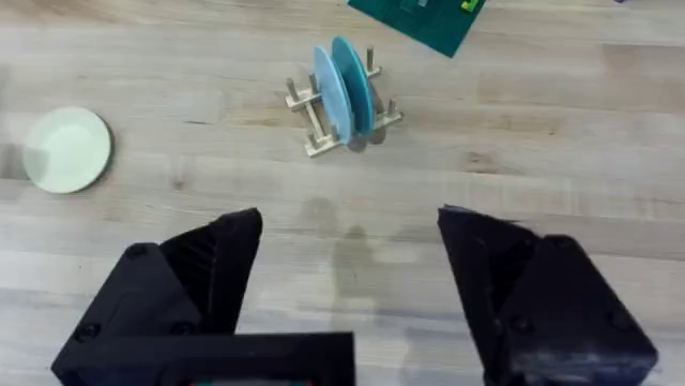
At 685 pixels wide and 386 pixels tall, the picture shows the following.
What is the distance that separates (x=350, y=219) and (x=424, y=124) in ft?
0.502

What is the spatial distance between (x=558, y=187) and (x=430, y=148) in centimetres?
16.2

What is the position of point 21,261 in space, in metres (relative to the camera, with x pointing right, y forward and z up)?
(-0.409, 0.493, -0.093)

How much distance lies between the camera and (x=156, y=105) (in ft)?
1.705

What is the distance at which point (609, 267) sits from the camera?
1.521 ft

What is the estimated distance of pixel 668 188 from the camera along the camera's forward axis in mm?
476

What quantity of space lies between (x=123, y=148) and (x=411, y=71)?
15.35 inches

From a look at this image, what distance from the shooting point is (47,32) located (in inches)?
21.42

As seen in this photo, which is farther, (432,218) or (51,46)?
(51,46)

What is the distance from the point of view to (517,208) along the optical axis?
18.85 inches

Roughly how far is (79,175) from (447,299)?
48.8cm

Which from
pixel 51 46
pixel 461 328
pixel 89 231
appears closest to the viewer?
pixel 461 328

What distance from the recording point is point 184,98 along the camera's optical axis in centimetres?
52.0

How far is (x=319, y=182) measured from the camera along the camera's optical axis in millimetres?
494

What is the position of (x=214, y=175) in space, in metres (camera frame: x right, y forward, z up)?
(-0.169, 0.501, 0.015)

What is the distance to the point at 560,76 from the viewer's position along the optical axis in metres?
0.505

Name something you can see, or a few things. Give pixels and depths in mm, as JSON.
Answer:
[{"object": "pale cream-yellow plate", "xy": [65, 150], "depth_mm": 511}, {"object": "small wooden dish rack", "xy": [310, 118], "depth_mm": 503}]

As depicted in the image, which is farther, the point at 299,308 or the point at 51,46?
the point at 51,46
